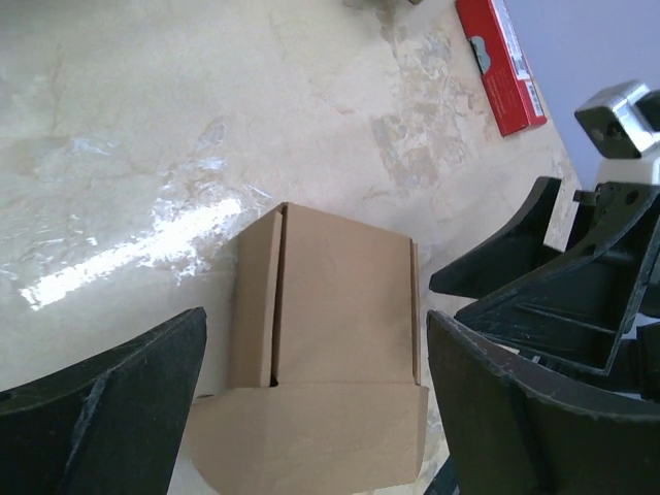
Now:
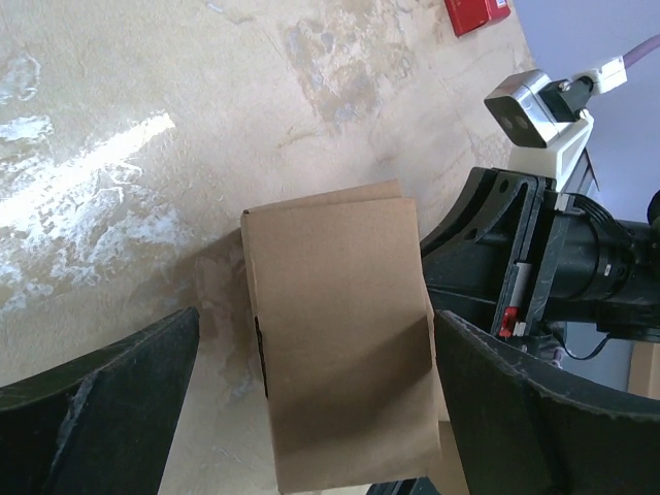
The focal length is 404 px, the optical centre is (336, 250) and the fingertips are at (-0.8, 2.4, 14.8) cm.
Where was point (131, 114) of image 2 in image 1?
[271, 163]
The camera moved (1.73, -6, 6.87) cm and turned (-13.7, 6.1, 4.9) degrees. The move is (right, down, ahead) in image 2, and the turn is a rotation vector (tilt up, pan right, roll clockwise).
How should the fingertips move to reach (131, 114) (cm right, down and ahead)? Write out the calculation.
Match in image 1: (271, 163)
Lens distortion: small
Without the rotation = (271, 163) rotated by (13.7, -6.1, -4.9) degrees = (206, 59)
Shift in x = 206 − 131 = 75 px
Pixels from centre = 206 − 336 = -130 px
Depth = (focal length × move right − pixels from centre × move ahead) / shift = (404 × 1.73 − (-130) × 6.87) / 75 = (698.92 − (-893.1)) / 75 = 1592.02 / 75 = 21.2 cm
Right of the camera ≈ -10.9 cm
Down from the camera ≈ -7.2 cm
From the fingertips = (right, down, depth) − fingertips = (-10.9, -7.2, 21.2) − (-0.8, 2.4, 14.8) = (-10.1, -9.6, 6.4) cm
Between the fingers? no
